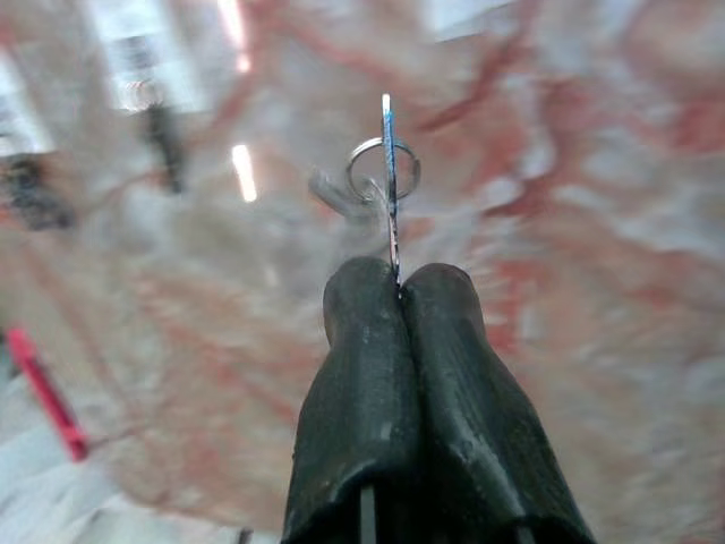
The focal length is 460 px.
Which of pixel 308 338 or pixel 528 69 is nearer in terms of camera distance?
pixel 528 69

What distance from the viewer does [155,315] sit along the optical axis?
0.516 metres

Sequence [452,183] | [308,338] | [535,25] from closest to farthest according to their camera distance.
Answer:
[535,25], [452,183], [308,338]

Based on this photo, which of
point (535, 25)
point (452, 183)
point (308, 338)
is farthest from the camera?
point (308, 338)

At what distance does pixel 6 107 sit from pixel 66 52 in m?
0.107

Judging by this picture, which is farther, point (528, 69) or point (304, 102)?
point (304, 102)

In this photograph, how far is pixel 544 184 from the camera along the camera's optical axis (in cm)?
31.4

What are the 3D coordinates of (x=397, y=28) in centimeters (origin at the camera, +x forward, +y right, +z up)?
(29.6, 2.0, 15.7)

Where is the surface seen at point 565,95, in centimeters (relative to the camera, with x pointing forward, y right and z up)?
(28.4, 12.5, 10.9)

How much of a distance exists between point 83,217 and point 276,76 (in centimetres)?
28.1

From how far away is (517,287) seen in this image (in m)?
0.357

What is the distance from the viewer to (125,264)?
0.490m

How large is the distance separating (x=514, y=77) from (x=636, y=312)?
19.2 cm

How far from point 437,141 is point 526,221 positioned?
3.39 inches

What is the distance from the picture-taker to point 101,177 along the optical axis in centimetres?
43.7

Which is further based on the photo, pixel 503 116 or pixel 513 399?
pixel 503 116

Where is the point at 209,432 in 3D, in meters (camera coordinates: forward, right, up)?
(0.597, -0.207, -0.212)

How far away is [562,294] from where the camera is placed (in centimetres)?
34.8

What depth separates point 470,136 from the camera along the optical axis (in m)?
0.314

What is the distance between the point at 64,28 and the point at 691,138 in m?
0.470

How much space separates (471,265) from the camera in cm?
36.0

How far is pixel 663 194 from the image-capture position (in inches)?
11.57

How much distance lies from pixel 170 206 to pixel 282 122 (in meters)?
0.152
